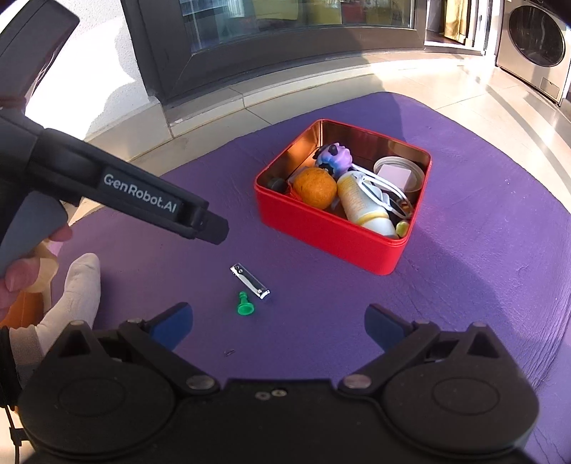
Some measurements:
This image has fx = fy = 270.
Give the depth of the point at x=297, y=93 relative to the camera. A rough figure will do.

63 centimeters

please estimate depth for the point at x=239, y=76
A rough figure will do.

62 centimeters

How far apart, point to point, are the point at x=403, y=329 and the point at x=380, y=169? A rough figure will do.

29 centimeters

